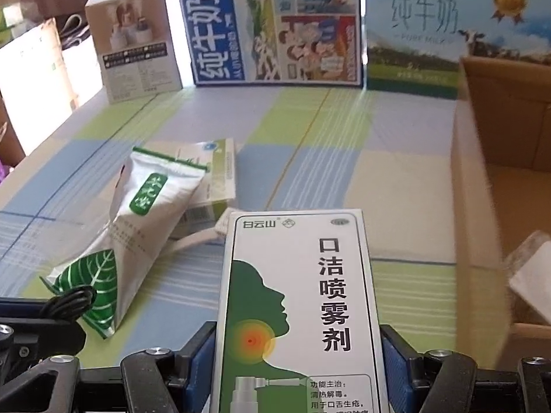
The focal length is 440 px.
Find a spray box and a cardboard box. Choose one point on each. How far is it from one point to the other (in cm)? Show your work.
Spray box: at (300, 379), depth ≈ 11.7 cm
Cardboard box: at (128, 18), depth ≈ 59.1 cm
Offset across the image ≈ 45.6 cm
Depth offset = 59.1 - 11.7 = 47.4 cm
Total distance = √(offset across the image² + depth offset²) = √(45.6² + 47.4²) = 65.8 cm
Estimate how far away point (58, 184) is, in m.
0.516
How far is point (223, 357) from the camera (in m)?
0.123
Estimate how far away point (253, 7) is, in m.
0.578
